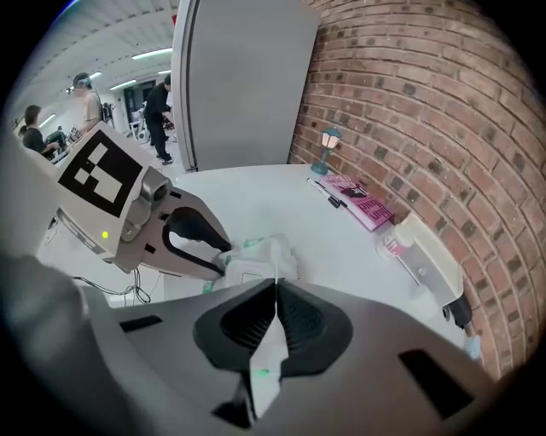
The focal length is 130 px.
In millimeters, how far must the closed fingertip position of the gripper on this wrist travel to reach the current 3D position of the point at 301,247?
145

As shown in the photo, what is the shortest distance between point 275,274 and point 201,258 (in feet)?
0.423

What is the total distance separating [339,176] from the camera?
439 mm

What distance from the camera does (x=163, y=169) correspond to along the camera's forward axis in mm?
1853

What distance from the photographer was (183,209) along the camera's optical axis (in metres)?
0.137

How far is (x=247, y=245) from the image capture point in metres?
0.188

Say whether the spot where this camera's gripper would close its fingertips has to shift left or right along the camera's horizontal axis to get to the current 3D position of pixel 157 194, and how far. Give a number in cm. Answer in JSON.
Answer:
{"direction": "left", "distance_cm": 11.4}

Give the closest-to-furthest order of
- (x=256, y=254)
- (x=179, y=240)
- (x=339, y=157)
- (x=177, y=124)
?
(x=256, y=254)
(x=179, y=240)
(x=177, y=124)
(x=339, y=157)

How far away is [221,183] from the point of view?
1.154 feet

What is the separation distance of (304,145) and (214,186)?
54.3cm

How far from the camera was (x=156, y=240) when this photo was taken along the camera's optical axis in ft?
0.322

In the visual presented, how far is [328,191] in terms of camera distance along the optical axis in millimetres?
378

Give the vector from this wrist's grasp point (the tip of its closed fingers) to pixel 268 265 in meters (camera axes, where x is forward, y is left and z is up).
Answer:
(0.060, 0.003, -0.012)

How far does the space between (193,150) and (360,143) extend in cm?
65.8

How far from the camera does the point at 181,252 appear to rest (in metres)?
0.118

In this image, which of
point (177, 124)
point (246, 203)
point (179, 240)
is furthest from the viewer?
point (177, 124)

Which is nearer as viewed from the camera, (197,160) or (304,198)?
(304,198)

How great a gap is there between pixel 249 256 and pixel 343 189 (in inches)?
13.74

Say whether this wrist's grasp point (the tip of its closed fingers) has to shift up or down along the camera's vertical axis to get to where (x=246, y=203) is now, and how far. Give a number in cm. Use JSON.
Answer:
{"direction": "up", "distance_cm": 8.4}

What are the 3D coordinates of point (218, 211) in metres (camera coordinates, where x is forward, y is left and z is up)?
(0.275, 0.127, 0.012)

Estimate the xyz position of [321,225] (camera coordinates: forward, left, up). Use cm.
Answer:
(28.9, -10.5, -1.9)

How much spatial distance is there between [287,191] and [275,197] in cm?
5.1

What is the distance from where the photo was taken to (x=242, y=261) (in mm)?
162

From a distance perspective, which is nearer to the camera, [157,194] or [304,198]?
[157,194]

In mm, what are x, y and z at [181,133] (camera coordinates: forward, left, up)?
(373, 357, 318)

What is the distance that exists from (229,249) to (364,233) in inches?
12.35

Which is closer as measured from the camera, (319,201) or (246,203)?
(246,203)
